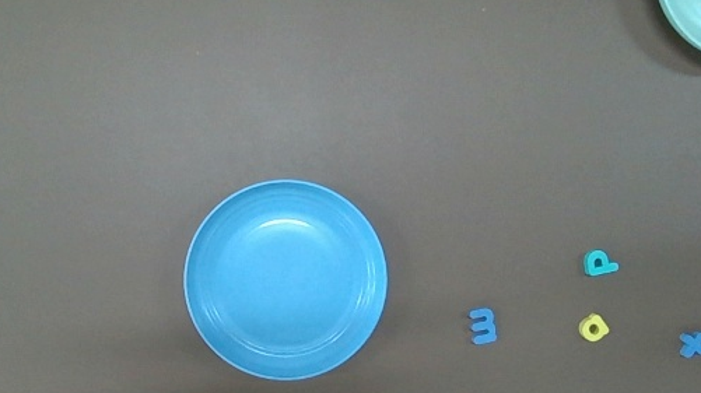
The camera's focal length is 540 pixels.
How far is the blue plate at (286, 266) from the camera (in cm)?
52.9
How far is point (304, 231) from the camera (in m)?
0.55
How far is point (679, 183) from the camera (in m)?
0.55
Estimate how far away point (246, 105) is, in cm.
54.2
